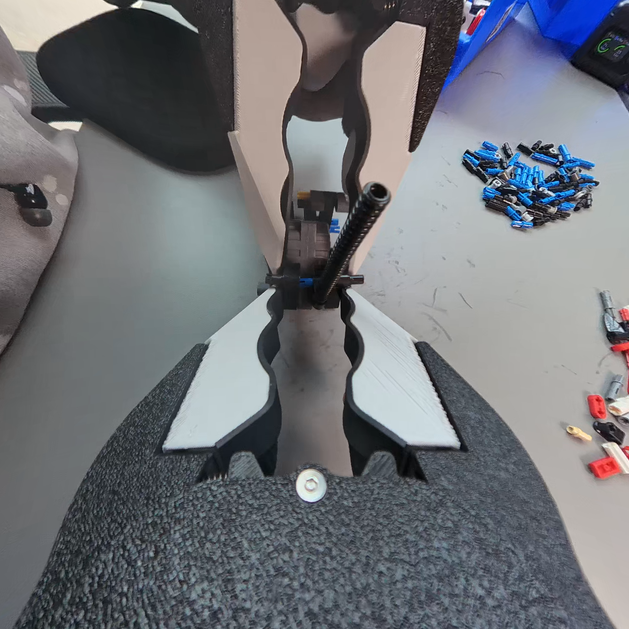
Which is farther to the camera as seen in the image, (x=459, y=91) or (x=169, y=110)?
(x=459, y=91)

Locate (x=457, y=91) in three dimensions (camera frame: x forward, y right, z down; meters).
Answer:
(0.296, 0.159, -0.248)

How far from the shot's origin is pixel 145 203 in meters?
0.190

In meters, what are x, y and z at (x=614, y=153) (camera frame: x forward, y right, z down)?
(0.296, 0.334, -0.179)

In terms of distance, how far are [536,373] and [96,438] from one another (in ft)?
0.896

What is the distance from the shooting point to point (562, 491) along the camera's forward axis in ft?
0.524

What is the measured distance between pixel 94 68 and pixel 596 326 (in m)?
0.434

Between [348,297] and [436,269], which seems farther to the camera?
[436,269]

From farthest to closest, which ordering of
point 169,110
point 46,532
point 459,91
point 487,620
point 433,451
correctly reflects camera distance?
point 459,91, point 169,110, point 46,532, point 433,451, point 487,620

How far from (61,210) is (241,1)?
167 millimetres

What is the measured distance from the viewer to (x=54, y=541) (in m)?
0.120

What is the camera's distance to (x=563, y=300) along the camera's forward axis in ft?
0.697

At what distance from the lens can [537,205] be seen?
0.237m

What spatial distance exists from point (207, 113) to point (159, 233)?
4.06 inches

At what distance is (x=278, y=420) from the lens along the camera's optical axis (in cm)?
7.8

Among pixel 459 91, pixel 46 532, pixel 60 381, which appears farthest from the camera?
pixel 459 91

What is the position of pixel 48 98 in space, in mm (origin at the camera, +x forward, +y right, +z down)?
(242, -243, -197)

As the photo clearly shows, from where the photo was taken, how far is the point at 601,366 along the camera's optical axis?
0.640 feet

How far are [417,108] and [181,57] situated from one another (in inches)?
9.09

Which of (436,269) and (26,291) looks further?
(436,269)

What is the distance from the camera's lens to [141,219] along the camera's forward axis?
0.607 ft

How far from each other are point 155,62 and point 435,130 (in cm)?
25.6

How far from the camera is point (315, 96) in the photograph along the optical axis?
0.483 feet
